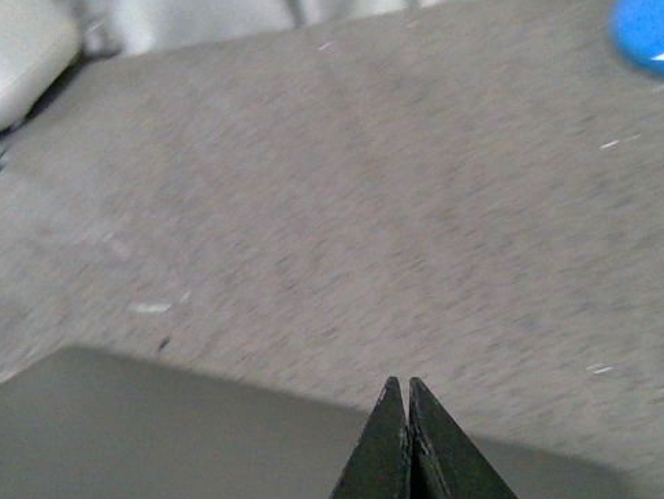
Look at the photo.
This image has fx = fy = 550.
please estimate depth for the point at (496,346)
About 22.9 centimetres.
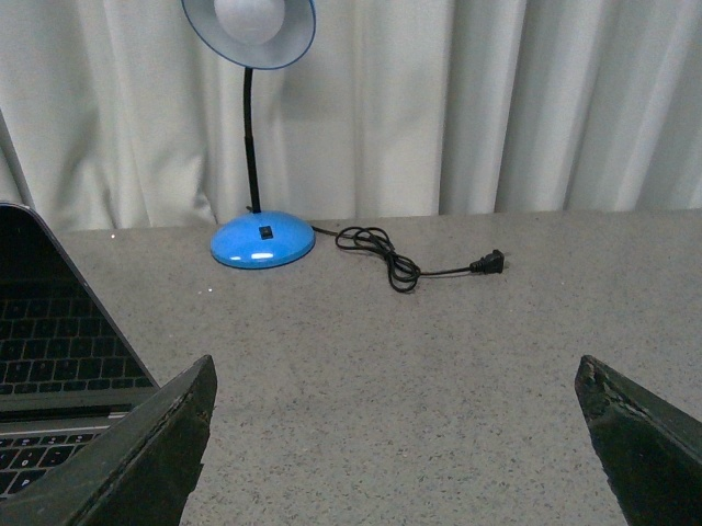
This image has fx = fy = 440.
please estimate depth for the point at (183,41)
About 53.2 centimetres.
